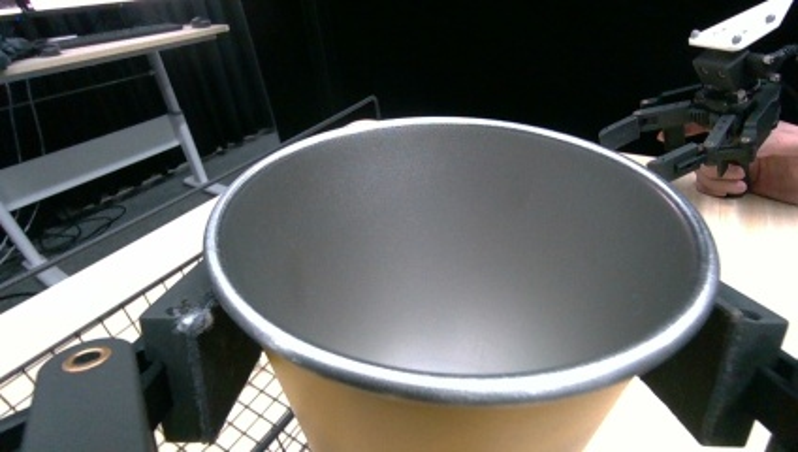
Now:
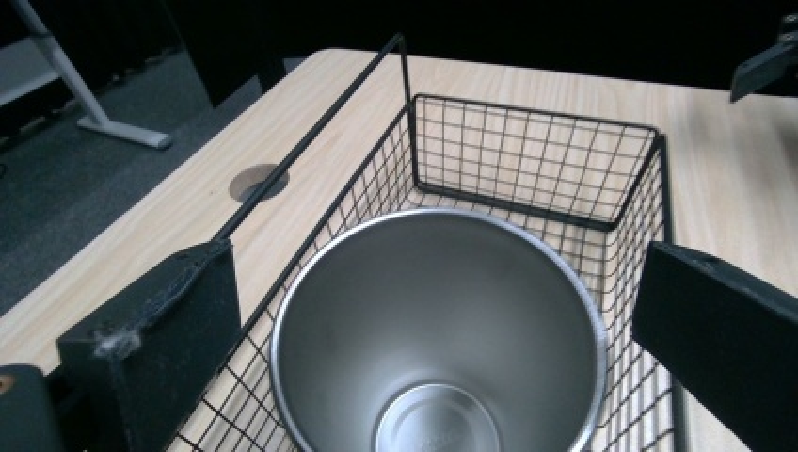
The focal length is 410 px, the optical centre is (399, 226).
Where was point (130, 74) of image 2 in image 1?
[231, 147]
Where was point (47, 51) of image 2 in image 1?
[176, 125]
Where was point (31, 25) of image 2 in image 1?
[169, 106]
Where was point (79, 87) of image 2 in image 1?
[192, 153]
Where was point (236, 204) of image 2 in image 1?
hidden
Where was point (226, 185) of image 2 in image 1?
hidden
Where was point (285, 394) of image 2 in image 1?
on the gripper
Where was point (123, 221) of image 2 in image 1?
[204, 205]
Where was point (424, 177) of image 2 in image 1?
hidden
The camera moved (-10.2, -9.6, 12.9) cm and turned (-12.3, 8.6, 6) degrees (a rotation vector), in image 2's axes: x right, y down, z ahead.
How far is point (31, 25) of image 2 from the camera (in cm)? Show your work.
In image 1: (169, 106)
Lens distortion: small
With the camera's turn undone = (169, 106) rotated by (12.3, -8.6, -6) degrees = (33, 16)
Disparity in y = 16 - 25 = -9 px, too small to triangulate
Depth by eye ≈ 136.6 cm
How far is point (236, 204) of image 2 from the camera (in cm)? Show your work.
In image 1: hidden, so can't triangulate
Depth by eye ≈ 32.5 cm
